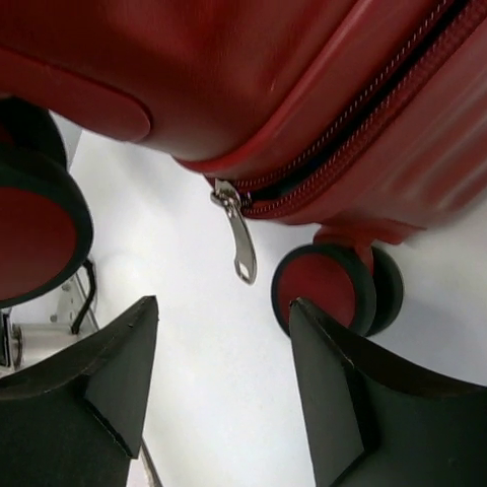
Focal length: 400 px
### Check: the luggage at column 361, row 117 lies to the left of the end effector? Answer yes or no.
No.

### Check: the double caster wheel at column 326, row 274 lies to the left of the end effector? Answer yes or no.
No.

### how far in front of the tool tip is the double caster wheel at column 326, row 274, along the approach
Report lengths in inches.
It's 1.4 in.

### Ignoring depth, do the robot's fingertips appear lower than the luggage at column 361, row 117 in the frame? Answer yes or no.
Yes.

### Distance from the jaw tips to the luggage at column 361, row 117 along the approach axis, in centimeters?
0.7 cm ahead.

